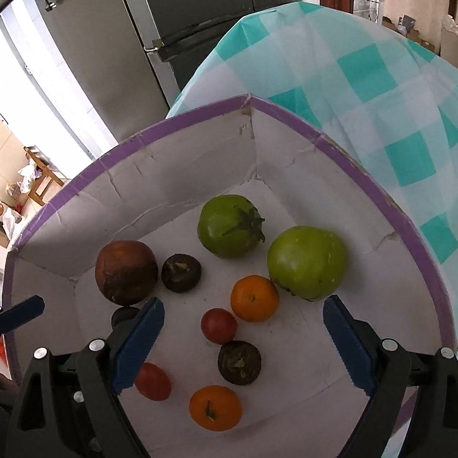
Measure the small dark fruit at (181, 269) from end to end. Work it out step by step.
Actual size: about 3.9 cm
Opposite edges: (174, 292), (187, 254)
Apparent size = sqrt((187 - 174)^2 + (292 - 254)^2) = 40 px
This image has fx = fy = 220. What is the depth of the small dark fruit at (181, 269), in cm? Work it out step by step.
Distance from the camera = focal length * actual size / apparent size = 220 * 3.9 / 40 = 21.4 cm
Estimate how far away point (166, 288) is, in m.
0.22
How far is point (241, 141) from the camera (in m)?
0.20
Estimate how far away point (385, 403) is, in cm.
4.3
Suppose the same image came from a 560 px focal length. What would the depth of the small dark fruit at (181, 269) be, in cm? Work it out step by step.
Distance from the camera = focal length * actual size / apparent size = 560 * 3.9 / 40 = 54.6 cm
